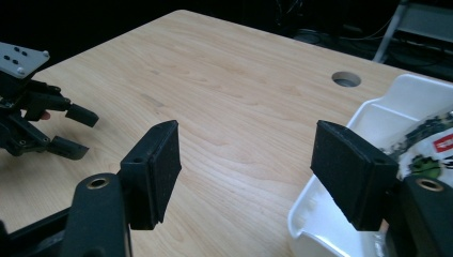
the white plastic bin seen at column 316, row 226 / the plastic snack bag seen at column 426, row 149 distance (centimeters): 12.8
